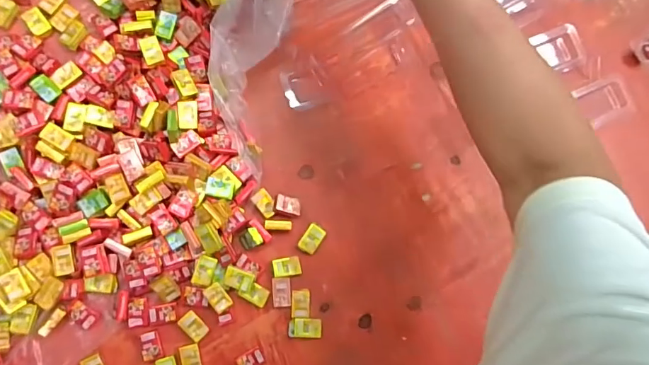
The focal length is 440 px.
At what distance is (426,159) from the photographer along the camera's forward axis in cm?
46.5

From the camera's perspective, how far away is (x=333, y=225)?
0.430 m

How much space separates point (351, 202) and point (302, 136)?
81 mm

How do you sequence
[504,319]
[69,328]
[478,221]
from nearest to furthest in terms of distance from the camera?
[504,319], [69,328], [478,221]

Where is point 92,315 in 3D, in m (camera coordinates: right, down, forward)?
(-0.203, 0.117, 0.366)

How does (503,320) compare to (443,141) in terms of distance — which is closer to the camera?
(503,320)

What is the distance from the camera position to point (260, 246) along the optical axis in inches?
16.32

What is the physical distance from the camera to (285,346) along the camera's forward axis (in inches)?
15.84

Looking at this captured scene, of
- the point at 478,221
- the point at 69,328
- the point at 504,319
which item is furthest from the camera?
the point at 478,221

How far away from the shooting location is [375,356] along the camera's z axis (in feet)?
1.368

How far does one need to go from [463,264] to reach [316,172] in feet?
0.571

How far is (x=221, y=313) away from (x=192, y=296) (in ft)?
0.103

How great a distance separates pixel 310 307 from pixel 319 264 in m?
0.041

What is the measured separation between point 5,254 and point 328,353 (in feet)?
0.984

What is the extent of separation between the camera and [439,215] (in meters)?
0.457

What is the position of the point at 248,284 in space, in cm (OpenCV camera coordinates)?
(-6.8, 9.2, 39.0)

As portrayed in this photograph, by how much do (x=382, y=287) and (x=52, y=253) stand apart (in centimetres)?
30.2

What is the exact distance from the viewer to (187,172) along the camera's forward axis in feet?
1.269

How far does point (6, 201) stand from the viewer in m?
0.356

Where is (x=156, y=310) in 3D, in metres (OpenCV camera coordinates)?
(-0.150, 0.115, 0.378)

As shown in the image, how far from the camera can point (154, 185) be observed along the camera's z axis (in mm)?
376

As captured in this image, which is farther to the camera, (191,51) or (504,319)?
(191,51)
